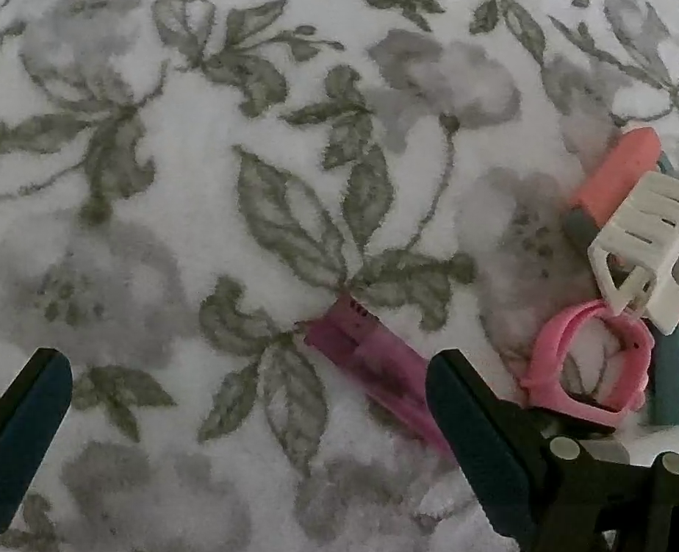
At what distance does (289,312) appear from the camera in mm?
147

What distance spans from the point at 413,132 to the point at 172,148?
0.090m

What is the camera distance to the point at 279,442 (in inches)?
5.55

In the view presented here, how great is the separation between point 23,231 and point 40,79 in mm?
65

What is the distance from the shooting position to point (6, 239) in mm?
131

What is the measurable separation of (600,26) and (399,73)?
140mm

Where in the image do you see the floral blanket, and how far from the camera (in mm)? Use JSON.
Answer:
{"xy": [131, 177], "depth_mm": 143}

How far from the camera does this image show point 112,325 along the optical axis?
13.5 centimetres

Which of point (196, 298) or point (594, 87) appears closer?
point (196, 298)

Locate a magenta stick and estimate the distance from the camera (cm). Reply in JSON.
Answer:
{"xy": [367, 370], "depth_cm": 14.2}

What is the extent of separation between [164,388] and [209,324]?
0.086 feet

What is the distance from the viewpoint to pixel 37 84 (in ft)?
0.458

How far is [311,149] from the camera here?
0.512 ft

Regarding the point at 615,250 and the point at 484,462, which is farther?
the point at 615,250

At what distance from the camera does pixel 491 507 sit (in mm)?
82

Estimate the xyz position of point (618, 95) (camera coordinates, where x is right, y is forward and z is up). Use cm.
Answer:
(15.0, 18.8, 8.5)

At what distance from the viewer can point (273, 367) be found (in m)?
0.144

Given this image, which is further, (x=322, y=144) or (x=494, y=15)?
(x=494, y=15)

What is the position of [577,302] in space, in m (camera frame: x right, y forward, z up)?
(0.099, 0.169, -0.013)
